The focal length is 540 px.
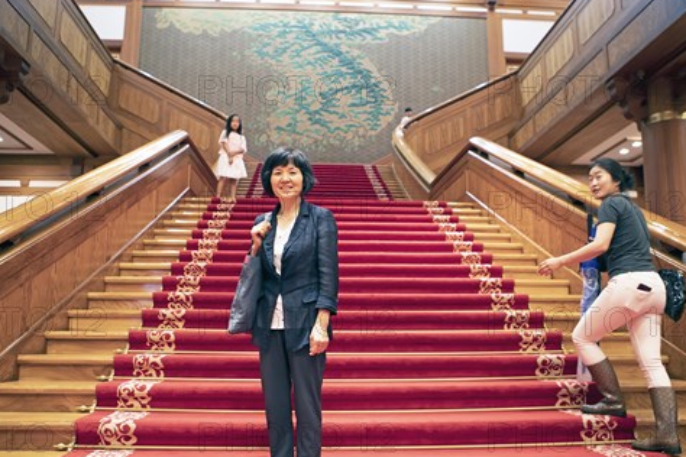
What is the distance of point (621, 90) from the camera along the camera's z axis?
6396 mm

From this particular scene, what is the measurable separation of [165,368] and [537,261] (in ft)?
10.6

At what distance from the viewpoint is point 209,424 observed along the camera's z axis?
97.5 inches

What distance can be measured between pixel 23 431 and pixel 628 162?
1028cm

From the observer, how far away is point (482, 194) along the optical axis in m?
6.31

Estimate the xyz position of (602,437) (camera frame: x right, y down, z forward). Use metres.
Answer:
(1.25, 1.01, 2.59)

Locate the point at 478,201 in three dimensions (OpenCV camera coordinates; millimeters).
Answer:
(1584, -311, 6401)

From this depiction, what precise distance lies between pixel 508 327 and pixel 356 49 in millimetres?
10137

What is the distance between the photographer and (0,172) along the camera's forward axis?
9.98 metres

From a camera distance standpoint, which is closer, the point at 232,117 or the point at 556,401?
the point at 556,401

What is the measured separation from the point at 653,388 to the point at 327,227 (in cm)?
161

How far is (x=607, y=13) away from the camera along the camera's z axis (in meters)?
6.88

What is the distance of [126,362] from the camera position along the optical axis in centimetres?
295

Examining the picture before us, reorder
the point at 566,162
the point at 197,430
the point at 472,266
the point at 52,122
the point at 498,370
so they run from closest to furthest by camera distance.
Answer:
the point at 197,430, the point at 498,370, the point at 472,266, the point at 52,122, the point at 566,162

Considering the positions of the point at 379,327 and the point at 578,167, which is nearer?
the point at 379,327

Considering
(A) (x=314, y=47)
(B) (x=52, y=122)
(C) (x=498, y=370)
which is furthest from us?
(A) (x=314, y=47)

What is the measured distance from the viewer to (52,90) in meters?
7.30

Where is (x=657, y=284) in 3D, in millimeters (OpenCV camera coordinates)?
(1383, 246, 2395)

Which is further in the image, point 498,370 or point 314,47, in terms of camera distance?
point 314,47

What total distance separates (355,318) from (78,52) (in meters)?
7.14

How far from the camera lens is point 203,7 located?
40.8 feet

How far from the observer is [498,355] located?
3211 millimetres

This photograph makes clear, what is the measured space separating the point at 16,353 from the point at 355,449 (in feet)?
6.34
